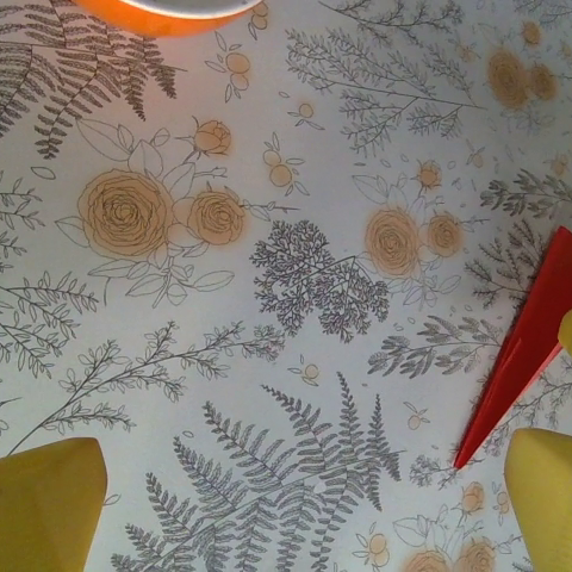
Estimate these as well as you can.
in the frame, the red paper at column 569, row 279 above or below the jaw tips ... above
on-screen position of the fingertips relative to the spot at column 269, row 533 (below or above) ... above
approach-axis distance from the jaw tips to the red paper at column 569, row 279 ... 23.7cm
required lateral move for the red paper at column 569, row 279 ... right
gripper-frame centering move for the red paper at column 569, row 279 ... right 19.7cm, down 7.0cm
